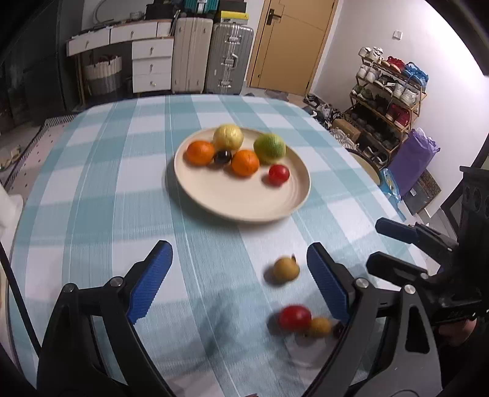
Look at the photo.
If you set the yellow fruit located at x=228, y=137 next to the small red tomato located at x=294, y=317 on a table, which would be smaller?
=> The small red tomato
right or left: where does the yellow fruit located at x=228, y=137 have to go to get to the small yellow-brown fruit located at x=320, y=328?
=> Right
The direction from the yellow fruit located at x=228, y=137 to the small red tomato located at x=294, y=317 in the image: down or up?
=> Down
Which way, closer to the camera or farther from it, must the small yellow-brown fruit located at x=320, y=328 be carried to arrive at the yellow fruit located at x=228, y=137?
=> Farther
Horizontally in the photo, is the path from the small yellow-brown fruit located at x=320, y=328 to the cream plate located at x=229, y=196 to the right or to the left?
=> Left
If the cream plate located at x=229, y=196 is your reference, is the small red tomato located at x=294, y=317 up or down in this image?
=> Down
Hey, in this wrist-cam shot, is the small yellow-brown fruit located at x=320, y=328 down or up from the yellow fruit located at x=228, y=137?
=> Down
